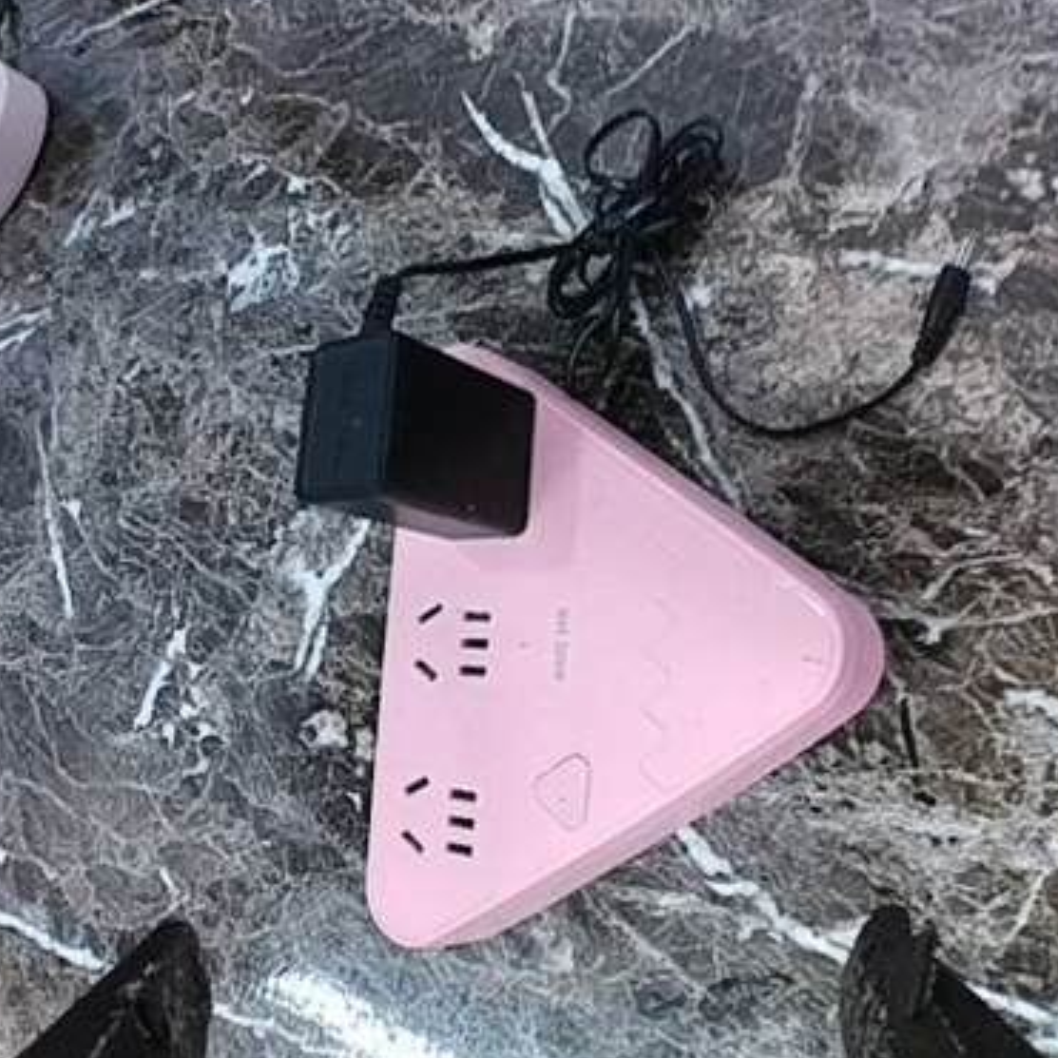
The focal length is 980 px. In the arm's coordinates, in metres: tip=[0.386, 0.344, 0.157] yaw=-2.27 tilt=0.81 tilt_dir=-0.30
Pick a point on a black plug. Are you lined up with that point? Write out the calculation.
Black plug: pixel (417, 443)
Going straight down, the gripper lands at: (752, 850)
Error right in the image ≈ -0.049 m
Error up in the image ≈ 0.085 m
Image right, in the arm's axes = (cos(yaw), sin(yaw)) = (cos(-2.27), sin(-2.27)) = (-0.644, -0.765)
Image up, in the arm's axes = (-sin(yaw), cos(yaw)) = (0.765, -0.644)
Move = error right × image right + error up × image up = -0.049 × (-0.644, -0.765) + 0.085 × (0.765, -0.644) = (0.097, -0.017) m
New position = tip + move = (0.386, 0.344) + (0.097, -0.017) = (0.483, 0.327) m
Distance to move = √(0.097² + (-0.017)²) = 0.098 m
Lined up (within 0.02 m)? 0.098 ≥ 0.02, so no
